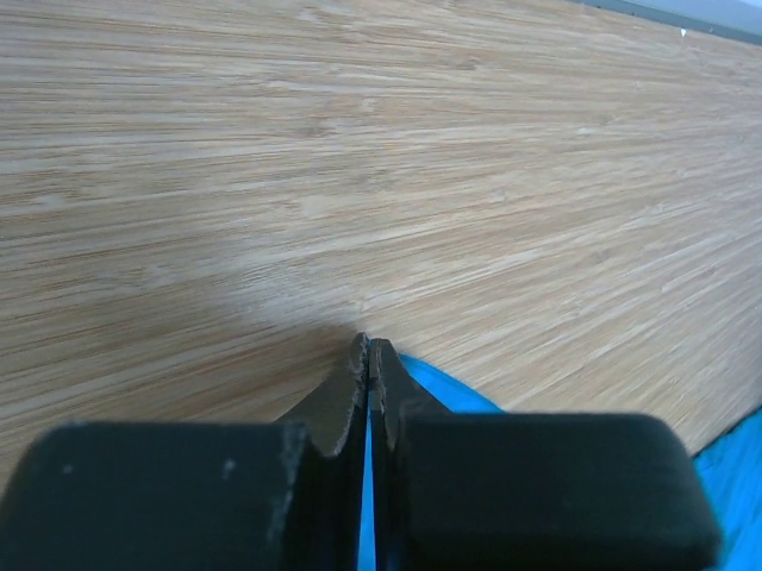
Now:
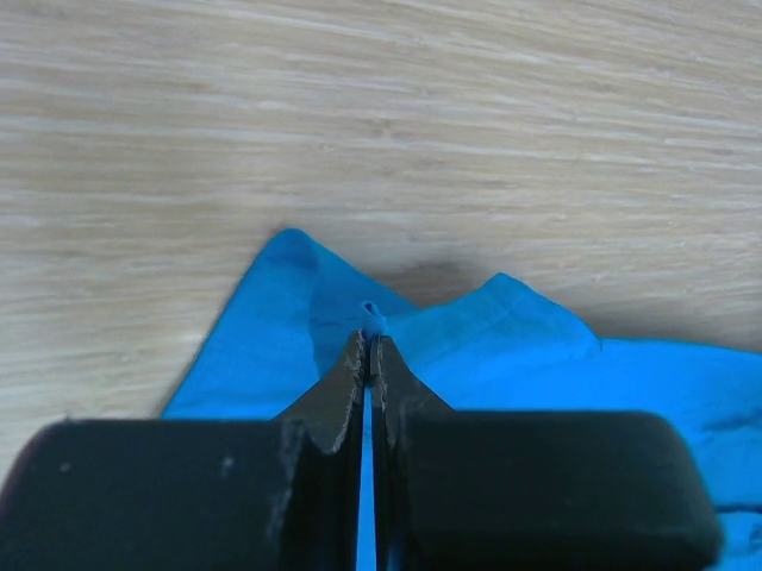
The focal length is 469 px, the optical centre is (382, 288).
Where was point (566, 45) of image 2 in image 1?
[561, 217]
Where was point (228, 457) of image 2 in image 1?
on the gripper
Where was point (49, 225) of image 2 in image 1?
out of view
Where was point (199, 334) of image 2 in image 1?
out of view
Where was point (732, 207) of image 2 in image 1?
[717, 329]
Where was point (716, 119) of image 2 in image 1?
[701, 238]
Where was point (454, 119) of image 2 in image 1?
hidden
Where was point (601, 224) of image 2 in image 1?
hidden
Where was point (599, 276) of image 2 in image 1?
hidden
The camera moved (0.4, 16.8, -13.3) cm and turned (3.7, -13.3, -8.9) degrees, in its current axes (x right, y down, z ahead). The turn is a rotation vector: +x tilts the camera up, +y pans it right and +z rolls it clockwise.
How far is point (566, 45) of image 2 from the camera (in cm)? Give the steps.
In image 1: (561, 217)
Lens distortion: small
Without the rotation = (561, 217) rotated by (-3.7, 13.3, 8.9) degrees = (707, 282)
Parallax in y = 282 - 45 = 237 px
Pixels from centre = 282 - 288 = -6 px
Depth = (focal length · move down - pixels from centre · move ahead) / parallax = (469 · 16.8 - (-6) · (-13.3)) / 237 = (7879.2 - 79.8) / 237 = 7799.4 / 237 = 32.9 cm
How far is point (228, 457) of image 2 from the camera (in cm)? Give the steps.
In image 1: it moves with the camera, so can't triangulate
Estimated depth ≈ 3.2 cm
